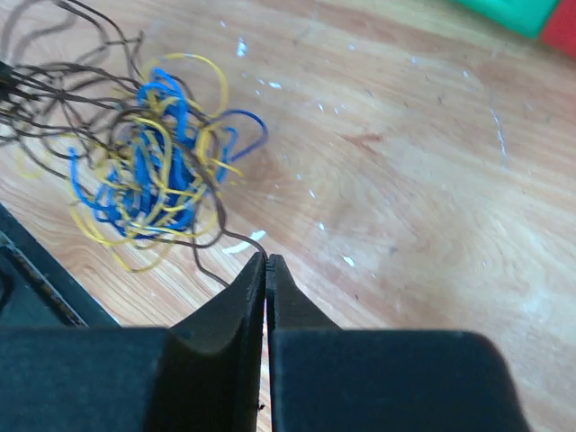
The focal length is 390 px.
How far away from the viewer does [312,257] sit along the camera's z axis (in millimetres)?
234

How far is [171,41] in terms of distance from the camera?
0.302m

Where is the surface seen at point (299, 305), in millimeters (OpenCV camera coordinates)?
(3, 21, 93)

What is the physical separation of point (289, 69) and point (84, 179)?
0.663 ft

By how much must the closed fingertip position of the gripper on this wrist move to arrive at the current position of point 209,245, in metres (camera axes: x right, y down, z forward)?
(-0.047, 0.002, 0.118)

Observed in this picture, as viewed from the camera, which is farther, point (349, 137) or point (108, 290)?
point (108, 290)

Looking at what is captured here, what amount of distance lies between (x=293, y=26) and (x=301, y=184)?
107mm

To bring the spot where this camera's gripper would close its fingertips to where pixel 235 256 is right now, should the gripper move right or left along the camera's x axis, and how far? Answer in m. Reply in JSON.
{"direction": "left", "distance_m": 0.028}

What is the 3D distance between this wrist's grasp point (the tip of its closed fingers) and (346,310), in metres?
0.091

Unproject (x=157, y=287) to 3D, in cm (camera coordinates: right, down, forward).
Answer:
(-9.5, 5.3, 28.3)

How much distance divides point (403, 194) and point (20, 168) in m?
0.363

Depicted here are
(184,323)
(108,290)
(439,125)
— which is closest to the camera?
(184,323)

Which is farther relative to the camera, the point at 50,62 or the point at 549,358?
the point at 50,62

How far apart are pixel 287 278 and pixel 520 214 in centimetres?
13.8

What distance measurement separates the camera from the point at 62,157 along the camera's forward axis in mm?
325

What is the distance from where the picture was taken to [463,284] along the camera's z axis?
19.8cm

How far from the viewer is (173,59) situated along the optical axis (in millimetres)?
299

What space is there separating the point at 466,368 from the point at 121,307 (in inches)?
12.04

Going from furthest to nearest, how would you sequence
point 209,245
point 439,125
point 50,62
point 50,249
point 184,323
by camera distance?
point 50,62 → point 50,249 → point 209,245 → point 439,125 → point 184,323

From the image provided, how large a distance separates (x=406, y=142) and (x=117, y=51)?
260 millimetres

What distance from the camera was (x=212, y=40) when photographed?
0.931 ft

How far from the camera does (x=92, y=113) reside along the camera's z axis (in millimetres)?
332

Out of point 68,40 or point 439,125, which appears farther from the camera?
point 68,40

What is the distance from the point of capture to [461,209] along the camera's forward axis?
0.662 feet

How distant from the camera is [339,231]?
22.9cm

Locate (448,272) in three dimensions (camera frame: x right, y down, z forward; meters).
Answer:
(0.084, 0.029, 0.202)

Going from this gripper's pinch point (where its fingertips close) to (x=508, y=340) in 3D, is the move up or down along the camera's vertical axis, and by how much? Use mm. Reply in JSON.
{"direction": "down", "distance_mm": 42}
